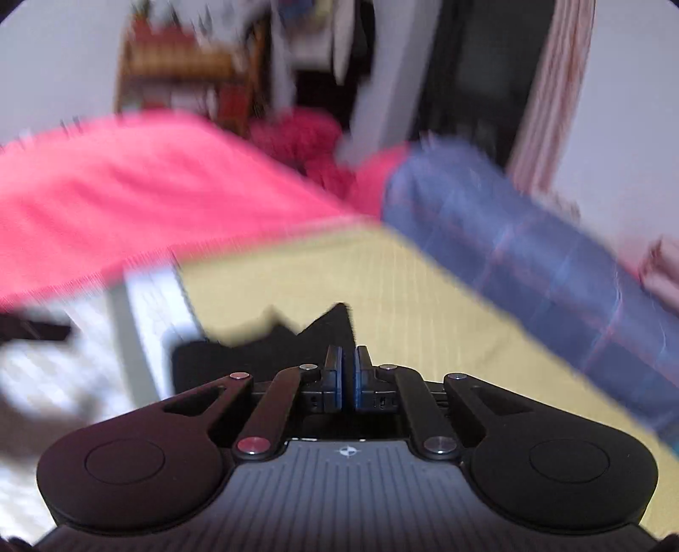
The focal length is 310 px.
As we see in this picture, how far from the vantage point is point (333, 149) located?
1.912 metres

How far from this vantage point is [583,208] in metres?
1.025

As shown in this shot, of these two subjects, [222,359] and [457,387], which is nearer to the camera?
[457,387]

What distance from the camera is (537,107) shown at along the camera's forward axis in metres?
1.055

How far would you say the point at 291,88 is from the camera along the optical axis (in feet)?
5.850

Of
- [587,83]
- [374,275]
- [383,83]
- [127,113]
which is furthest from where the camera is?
[383,83]

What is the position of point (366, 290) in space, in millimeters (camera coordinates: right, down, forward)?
(19, 13, 307)

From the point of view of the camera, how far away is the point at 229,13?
1.125 m

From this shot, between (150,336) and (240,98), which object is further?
(240,98)

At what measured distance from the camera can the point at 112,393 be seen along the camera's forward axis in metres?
0.163

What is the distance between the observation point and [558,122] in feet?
3.300

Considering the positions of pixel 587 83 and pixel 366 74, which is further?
pixel 366 74

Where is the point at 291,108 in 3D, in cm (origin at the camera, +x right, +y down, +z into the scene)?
(-35.7, -108.1, 182.7)

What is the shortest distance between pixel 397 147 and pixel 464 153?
90.6 cm

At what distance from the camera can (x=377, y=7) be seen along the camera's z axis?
1406 millimetres

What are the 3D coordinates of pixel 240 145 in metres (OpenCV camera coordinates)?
(-0.167, -0.207, 0.455)

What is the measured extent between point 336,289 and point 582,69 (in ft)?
4.653

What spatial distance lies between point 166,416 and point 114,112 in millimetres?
1713

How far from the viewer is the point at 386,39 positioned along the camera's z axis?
1468mm

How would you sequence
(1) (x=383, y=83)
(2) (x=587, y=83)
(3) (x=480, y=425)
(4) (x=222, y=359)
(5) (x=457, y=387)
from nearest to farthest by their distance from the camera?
(3) (x=480, y=425)
(5) (x=457, y=387)
(4) (x=222, y=359)
(2) (x=587, y=83)
(1) (x=383, y=83)

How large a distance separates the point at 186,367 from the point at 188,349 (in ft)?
0.045

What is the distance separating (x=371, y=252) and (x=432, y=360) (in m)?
0.160

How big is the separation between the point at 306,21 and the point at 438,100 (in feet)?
2.921
